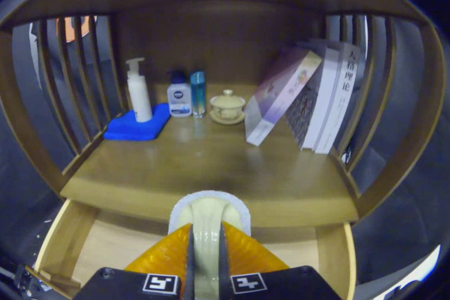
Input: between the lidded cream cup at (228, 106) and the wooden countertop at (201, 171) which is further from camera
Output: the lidded cream cup
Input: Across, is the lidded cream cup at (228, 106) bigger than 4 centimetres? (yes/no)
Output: yes
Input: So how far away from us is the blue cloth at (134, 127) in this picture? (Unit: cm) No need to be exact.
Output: around 40 centimetres
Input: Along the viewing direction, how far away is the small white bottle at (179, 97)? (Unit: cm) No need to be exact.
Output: around 44 centimetres
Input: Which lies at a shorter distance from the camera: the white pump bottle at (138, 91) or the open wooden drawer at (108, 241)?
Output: the open wooden drawer
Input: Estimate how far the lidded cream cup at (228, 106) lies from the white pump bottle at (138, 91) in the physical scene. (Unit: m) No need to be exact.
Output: around 0.21 metres
